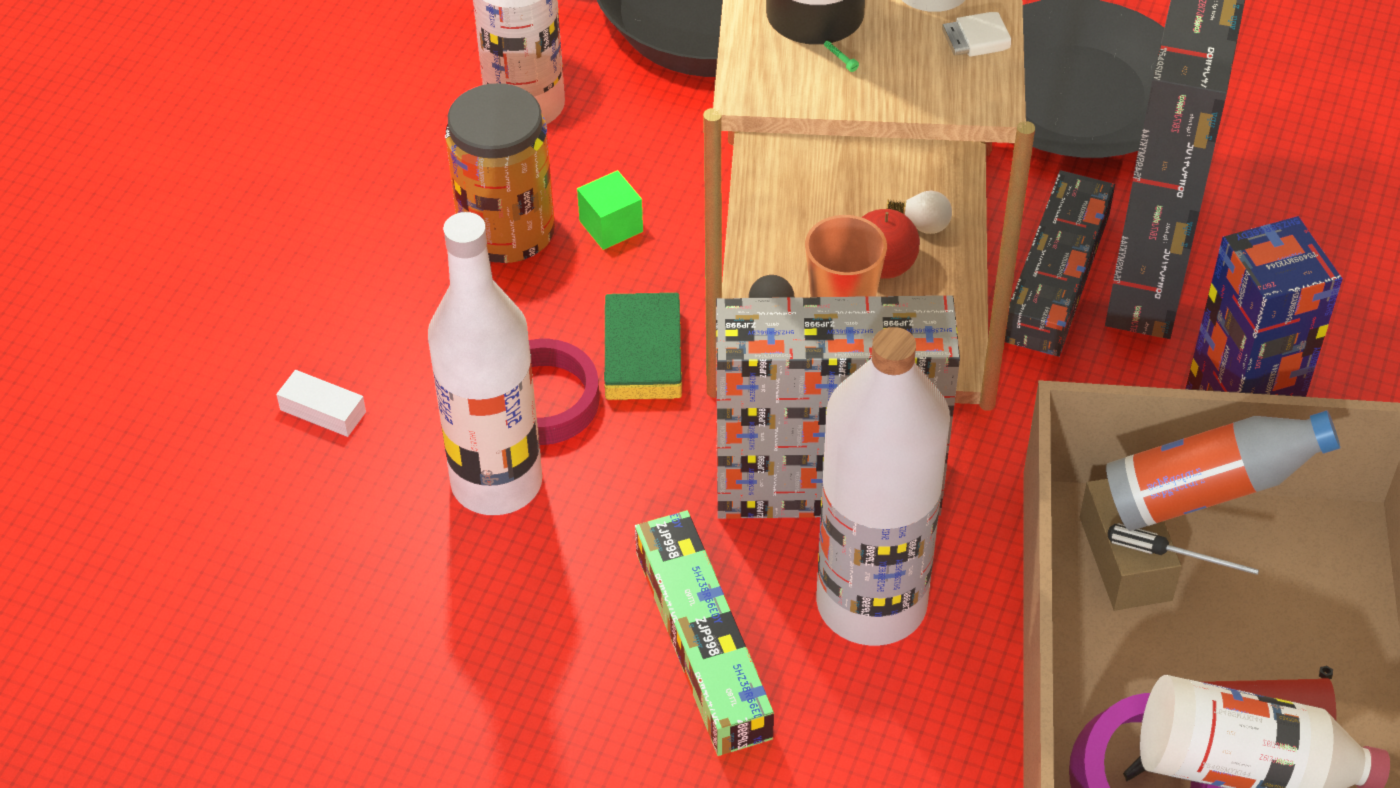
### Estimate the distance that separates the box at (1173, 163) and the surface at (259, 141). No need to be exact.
~3 feet

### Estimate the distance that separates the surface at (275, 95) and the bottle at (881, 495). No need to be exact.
~3 feet

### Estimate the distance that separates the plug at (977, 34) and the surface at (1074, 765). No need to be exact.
~2 feet

